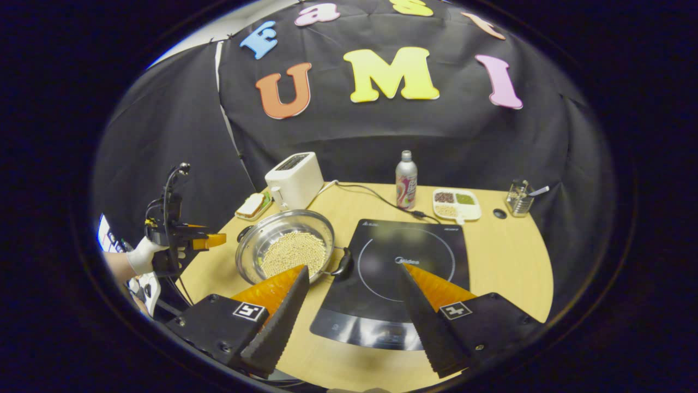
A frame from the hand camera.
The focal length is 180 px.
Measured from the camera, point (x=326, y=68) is 0.54 m away.
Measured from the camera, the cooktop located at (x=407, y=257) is 0.34 m away.
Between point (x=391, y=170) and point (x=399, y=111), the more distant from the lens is point (x=391, y=170).
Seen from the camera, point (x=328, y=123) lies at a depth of 0.70 m.
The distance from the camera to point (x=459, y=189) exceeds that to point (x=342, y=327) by 0.32 m.
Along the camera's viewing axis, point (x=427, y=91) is 0.49 m out.
